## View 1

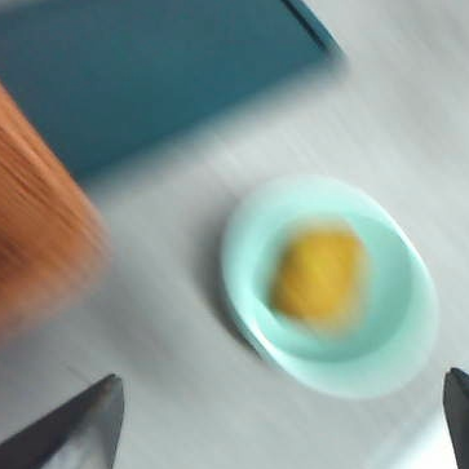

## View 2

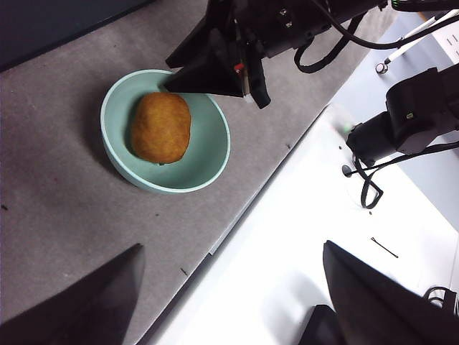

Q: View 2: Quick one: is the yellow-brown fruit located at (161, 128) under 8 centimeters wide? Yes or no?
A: yes
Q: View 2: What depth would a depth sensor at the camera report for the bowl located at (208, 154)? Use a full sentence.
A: The estimated depth of the bowl located at (208, 154) from the camera is 33.3 centimeters.
